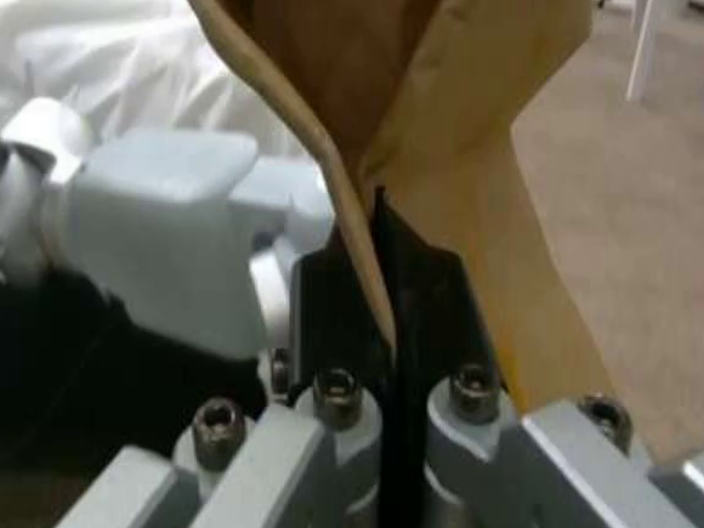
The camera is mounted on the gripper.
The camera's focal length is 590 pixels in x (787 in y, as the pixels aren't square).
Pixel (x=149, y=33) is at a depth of 24 inches.
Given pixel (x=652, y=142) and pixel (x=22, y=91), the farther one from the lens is pixel (x=652, y=142).
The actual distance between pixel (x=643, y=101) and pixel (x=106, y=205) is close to 100 inches.
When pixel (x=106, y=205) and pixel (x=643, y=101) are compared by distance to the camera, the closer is pixel (x=106, y=205).
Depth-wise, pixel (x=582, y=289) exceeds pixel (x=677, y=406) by 11 inches.
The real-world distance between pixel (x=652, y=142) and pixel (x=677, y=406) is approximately 49 inches.
